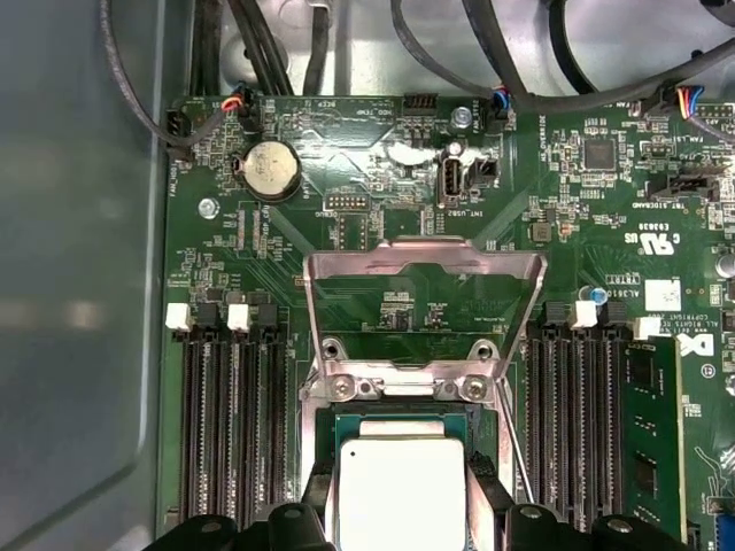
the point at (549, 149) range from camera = 17.0 cm
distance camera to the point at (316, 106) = 17.2 cm
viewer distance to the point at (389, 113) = 17.2 cm
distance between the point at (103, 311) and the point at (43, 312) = 2.6 cm
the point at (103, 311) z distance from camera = 13.7 cm
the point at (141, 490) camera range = 15.6 cm
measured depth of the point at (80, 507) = 12.4 cm
